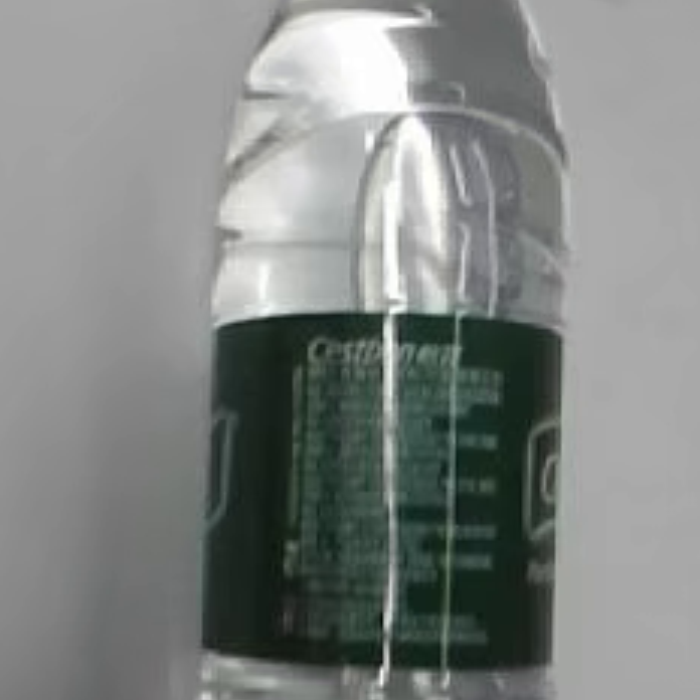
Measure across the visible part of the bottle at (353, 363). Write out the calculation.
True size ≈ 5.4 cm
Edges: (216, 358), (560, 371)
Size in pixels = sqrt((560 - 216)^2 + (371 - 358)^2) = 344 px
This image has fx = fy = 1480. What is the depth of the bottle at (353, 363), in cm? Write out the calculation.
Distance = focal length * true size / size in pixels = 1480 * 5.4 / 344 = 23.2 cm
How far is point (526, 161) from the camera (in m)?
0.229
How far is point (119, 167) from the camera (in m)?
0.269
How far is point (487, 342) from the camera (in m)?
0.223
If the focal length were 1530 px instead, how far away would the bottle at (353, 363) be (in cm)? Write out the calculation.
Distance = focal length * true size / size in pixels = 1530 * 5.4 / 344 = 24.0 cm
